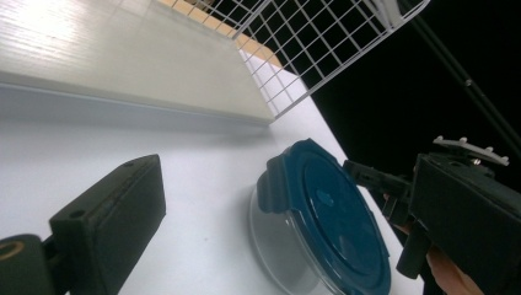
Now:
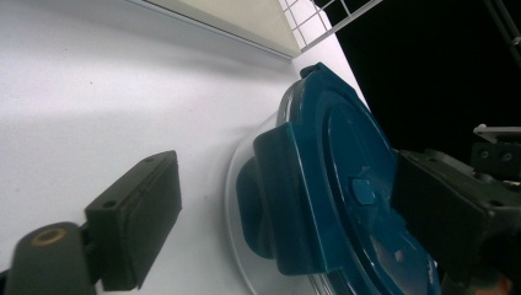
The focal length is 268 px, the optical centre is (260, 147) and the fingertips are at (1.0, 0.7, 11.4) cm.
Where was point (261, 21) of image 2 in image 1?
[237, 101]
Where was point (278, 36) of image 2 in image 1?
[253, 110]
